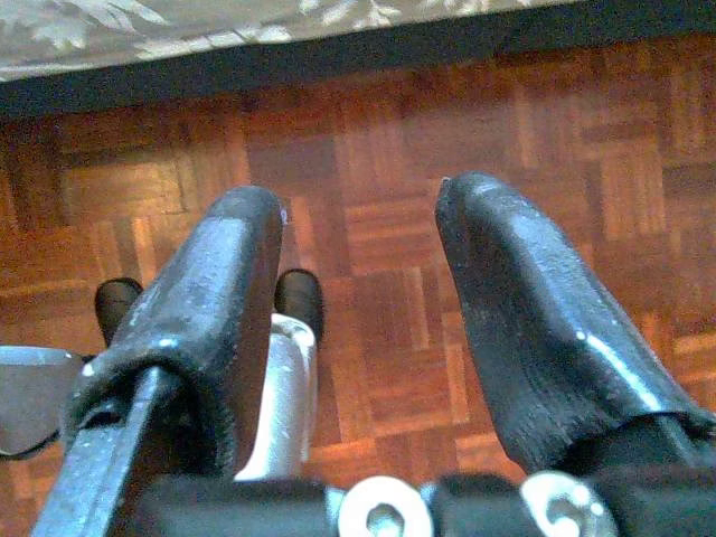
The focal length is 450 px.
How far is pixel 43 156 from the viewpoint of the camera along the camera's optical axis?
655 mm

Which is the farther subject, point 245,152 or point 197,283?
point 245,152

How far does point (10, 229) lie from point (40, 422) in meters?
0.424

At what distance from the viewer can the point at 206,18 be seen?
15.95 inches

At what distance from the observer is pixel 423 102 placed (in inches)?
26.98

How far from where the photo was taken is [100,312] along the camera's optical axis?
650 mm

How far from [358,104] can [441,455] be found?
0.571m

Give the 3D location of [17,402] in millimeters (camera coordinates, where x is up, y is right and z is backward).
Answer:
(-113, -275, -361)

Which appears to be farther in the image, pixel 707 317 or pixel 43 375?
pixel 707 317

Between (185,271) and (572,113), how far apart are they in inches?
30.79

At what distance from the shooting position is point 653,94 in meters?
0.723

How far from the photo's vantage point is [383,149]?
68.6 cm

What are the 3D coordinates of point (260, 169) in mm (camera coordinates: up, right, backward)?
(141, -146, -679)

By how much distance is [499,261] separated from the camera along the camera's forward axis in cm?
6.9

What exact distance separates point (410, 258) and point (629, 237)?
0.367 meters

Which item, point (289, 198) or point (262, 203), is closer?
point (262, 203)

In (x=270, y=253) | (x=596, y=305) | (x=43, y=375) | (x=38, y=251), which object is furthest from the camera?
(x=38, y=251)

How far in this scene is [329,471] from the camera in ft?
2.333

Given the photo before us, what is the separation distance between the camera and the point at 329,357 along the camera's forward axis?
2.290ft

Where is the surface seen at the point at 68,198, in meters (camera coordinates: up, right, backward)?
(0.095, -0.427, -0.662)

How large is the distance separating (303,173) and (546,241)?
0.639 metres

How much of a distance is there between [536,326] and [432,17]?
1.618 feet

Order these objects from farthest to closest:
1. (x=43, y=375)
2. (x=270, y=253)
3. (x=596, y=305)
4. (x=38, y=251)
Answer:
1. (x=38, y=251)
2. (x=43, y=375)
3. (x=270, y=253)
4. (x=596, y=305)
